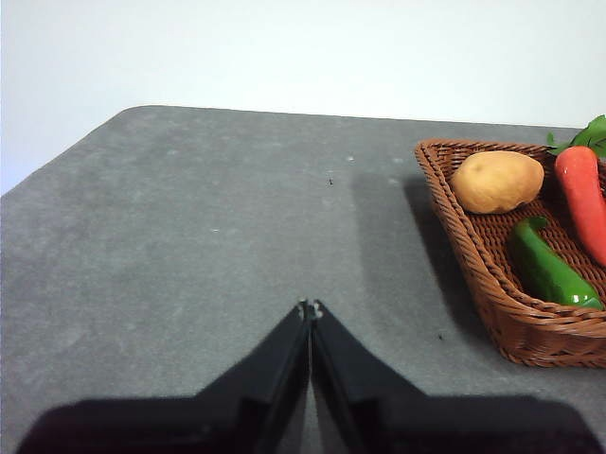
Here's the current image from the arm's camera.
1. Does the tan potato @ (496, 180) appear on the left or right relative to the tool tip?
right
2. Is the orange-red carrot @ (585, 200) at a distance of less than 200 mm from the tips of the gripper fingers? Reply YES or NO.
NO.
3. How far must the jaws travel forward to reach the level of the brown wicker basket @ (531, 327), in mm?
I'd say 91 mm.
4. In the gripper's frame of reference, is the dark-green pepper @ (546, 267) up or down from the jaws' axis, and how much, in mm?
Move 65 mm down.
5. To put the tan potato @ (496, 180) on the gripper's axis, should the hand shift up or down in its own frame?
It's down in the gripper's frame.
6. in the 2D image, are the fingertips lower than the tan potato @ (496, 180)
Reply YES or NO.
YES.
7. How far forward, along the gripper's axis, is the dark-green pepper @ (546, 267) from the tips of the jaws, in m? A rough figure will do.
Around 0.17 m to go.
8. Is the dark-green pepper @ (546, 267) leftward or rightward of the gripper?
Going by the photo, right.
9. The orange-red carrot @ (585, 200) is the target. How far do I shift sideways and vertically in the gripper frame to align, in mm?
It's 251 mm right and 43 mm down.
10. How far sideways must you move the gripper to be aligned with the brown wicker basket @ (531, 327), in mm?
123 mm right, more or less.
